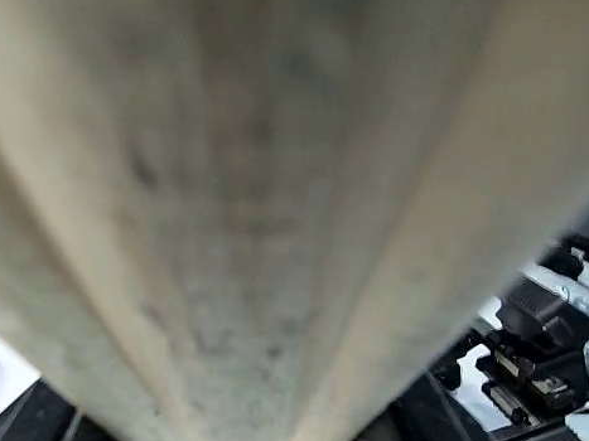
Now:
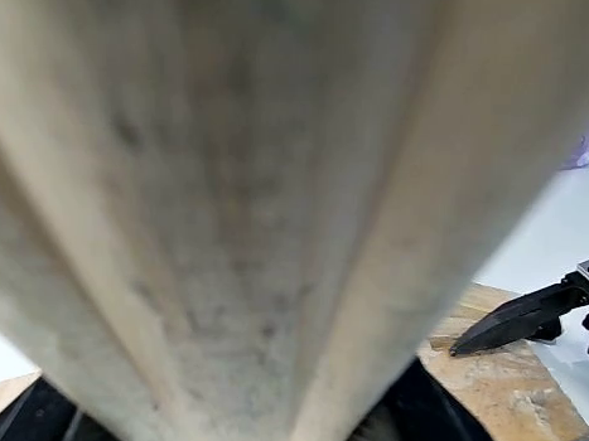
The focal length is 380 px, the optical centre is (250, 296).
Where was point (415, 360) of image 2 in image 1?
on the gripper
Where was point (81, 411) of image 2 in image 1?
on the gripper
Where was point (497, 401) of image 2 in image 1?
out of view
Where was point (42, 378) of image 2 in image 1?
on the gripper
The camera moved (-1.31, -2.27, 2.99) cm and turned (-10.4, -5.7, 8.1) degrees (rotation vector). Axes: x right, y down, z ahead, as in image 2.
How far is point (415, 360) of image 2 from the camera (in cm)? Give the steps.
Same point in image 1: it moves with the camera, so can't triangulate
Estimated depth ≈ 6.6 cm
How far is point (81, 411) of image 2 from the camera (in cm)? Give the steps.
Same point in image 1: it moves with the camera, so can't triangulate
Estimated depth ≈ 6.1 cm
